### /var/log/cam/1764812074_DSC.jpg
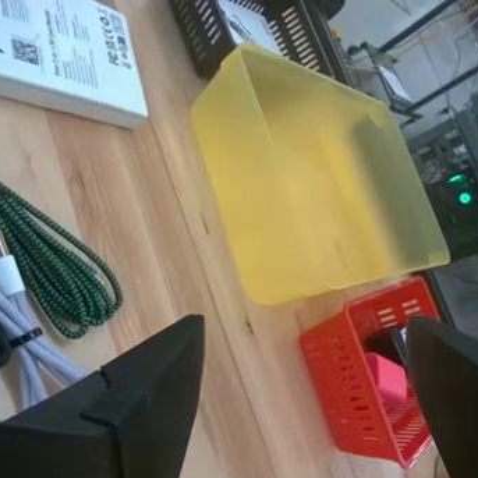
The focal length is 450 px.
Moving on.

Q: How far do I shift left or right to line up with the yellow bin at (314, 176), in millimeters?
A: 38 to the right
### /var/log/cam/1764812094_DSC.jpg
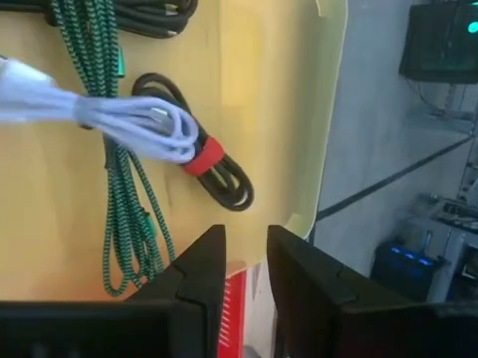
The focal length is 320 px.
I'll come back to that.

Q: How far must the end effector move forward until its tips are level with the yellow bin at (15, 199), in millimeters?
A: 67
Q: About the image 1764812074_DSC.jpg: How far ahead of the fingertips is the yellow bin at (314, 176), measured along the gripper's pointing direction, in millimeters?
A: 364
